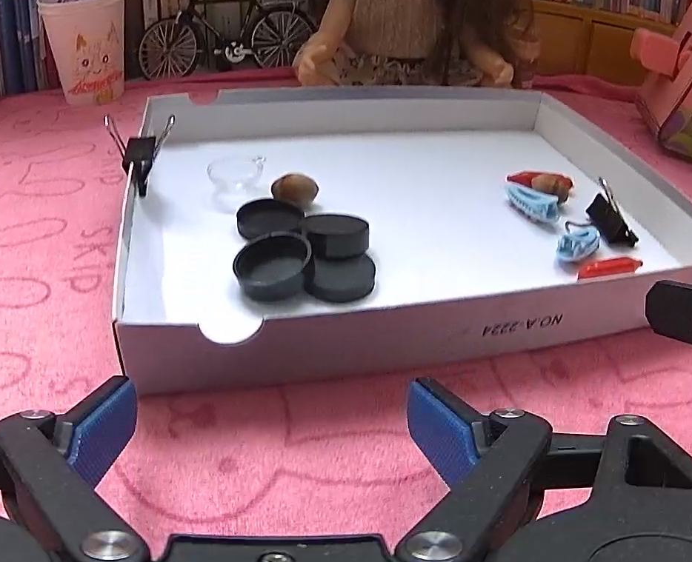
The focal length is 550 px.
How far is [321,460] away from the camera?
0.17m

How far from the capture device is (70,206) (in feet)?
0.93

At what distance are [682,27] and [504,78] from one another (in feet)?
0.77

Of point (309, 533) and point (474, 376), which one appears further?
point (474, 376)

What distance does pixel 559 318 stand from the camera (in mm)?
211

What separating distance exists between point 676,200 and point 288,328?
25.3cm

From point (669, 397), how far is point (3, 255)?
322 millimetres

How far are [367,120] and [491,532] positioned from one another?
0.35 metres

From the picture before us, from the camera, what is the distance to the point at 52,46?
0.38 metres

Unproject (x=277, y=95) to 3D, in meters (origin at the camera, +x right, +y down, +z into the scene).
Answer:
(-0.045, -0.126, 0.359)

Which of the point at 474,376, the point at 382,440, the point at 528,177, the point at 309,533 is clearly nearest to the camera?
the point at 309,533

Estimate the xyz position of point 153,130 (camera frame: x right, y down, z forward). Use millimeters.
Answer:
(-126, -100, 341)

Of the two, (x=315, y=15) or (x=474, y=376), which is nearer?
(x=474, y=376)

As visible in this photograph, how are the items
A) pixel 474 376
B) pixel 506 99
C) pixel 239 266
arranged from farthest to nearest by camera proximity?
pixel 506 99 > pixel 239 266 > pixel 474 376

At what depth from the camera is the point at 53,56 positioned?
0.43m

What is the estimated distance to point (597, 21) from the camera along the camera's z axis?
20.69 inches

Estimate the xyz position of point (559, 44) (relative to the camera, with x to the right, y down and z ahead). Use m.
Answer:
(0.239, -0.251, 0.534)

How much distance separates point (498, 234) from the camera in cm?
29.3

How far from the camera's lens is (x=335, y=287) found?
0.758ft

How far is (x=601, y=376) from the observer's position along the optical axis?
0.701ft

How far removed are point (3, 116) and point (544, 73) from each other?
1.792 ft

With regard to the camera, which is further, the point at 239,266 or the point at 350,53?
the point at 350,53

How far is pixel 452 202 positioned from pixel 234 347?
0.597 ft
